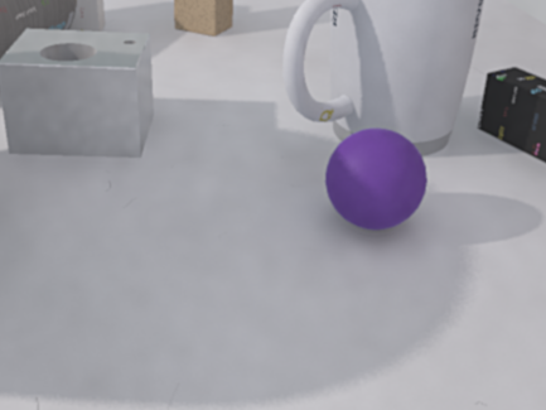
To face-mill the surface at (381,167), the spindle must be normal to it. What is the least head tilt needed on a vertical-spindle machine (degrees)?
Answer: approx. 49°
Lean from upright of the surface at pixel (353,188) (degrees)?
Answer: approx. 12°
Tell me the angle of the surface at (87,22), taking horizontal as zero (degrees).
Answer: approx. 90°
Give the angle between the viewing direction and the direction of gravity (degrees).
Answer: approx. 60°
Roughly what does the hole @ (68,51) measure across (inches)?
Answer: approx. 1 in
